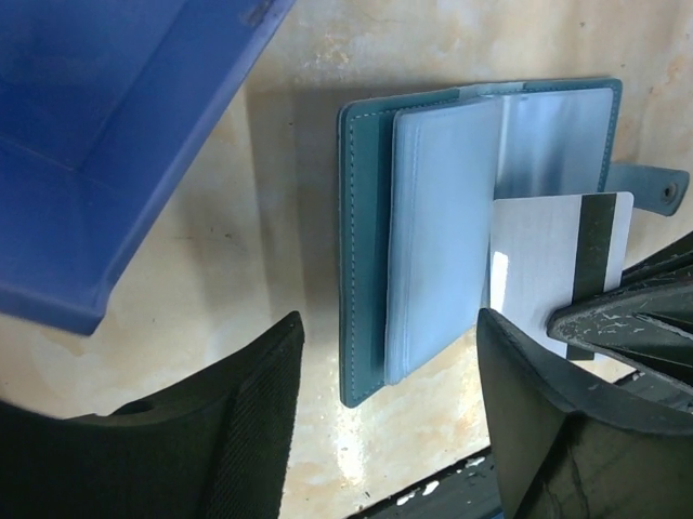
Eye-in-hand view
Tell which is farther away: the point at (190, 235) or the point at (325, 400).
That's the point at (325, 400).
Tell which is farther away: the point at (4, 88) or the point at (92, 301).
That's the point at (4, 88).
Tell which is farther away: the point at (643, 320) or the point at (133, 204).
That's the point at (643, 320).
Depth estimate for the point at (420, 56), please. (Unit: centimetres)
About 16.0cm from the camera.
